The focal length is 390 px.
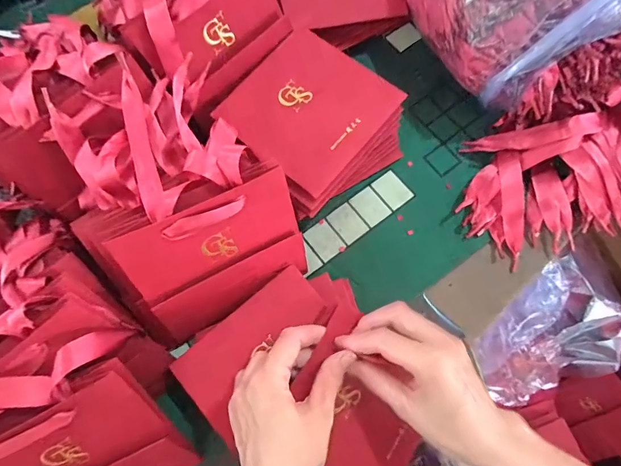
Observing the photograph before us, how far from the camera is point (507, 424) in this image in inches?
11.59

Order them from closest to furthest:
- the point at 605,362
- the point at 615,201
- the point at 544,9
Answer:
the point at 544,9 → the point at 615,201 → the point at 605,362

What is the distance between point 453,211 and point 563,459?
0.744 feet

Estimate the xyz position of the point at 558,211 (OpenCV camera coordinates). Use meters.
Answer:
(0.251, -0.022, 0.397)

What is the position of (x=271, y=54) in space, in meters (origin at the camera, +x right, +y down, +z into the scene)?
(-0.040, -0.183, 0.399)

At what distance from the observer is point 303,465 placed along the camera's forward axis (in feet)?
0.85

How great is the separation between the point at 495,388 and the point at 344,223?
0.50 m

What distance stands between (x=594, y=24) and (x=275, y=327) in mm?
381

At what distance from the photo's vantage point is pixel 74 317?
0.933 ft

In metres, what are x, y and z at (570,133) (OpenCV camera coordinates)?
(0.253, -0.098, 0.381)

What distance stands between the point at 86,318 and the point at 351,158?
25.7 centimetres

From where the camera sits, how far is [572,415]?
0.74m

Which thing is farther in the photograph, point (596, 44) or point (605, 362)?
point (605, 362)

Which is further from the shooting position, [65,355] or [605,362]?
[605,362]

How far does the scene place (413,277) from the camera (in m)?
0.40

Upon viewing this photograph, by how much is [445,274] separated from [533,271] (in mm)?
87

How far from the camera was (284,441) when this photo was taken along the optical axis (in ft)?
0.86

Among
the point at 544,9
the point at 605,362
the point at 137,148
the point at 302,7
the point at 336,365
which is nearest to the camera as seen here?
the point at 137,148

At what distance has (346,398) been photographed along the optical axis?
0.34m

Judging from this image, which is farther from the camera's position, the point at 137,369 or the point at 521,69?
the point at 521,69

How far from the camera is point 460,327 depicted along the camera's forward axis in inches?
15.39

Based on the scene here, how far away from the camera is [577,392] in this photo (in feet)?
2.39

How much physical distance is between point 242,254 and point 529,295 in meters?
0.54
